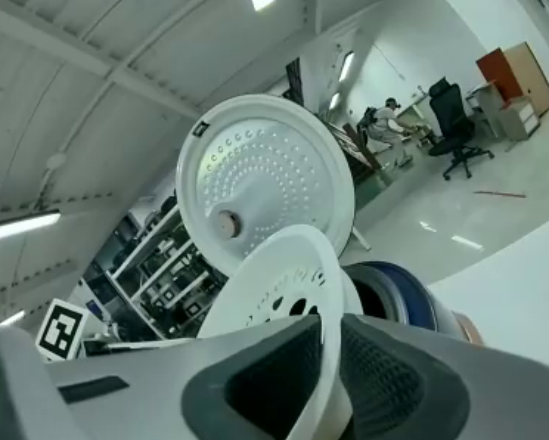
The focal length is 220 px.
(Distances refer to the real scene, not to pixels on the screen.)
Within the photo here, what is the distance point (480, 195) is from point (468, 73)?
186.2 cm

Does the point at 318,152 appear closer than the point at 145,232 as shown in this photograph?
Yes

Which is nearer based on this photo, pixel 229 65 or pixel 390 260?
pixel 390 260

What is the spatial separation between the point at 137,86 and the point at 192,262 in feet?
7.183

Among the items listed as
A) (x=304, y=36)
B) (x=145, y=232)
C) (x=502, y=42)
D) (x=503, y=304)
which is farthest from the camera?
(x=145, y=232)

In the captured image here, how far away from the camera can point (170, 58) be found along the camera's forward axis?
190.8cm

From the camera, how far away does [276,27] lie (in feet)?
7.523

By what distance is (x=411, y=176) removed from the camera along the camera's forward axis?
9.523 feet

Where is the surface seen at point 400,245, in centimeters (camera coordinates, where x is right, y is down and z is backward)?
(120.2, 27.0, -191.7)

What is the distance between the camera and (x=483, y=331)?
0.219 metres

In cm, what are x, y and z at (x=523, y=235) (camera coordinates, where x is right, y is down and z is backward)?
(146.7, 12.9, -82.0)

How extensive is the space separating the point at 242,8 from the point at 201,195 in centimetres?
251.7

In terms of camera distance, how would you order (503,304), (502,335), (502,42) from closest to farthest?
1. (502,335)
2. (503,304)
3. (502,42)

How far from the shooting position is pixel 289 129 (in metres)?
0.257

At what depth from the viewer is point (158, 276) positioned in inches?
123.97

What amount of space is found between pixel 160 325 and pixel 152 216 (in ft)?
4.944

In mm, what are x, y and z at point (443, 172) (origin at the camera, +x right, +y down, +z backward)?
(2162, -616, -2300)

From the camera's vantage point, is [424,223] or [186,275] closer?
[424,223]

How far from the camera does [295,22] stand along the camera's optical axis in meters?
2.362

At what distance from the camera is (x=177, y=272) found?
3196 millimetres

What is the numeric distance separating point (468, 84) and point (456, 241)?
2376 millimetres

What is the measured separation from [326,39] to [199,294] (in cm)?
431.4

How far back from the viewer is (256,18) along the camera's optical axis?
1.990 meters
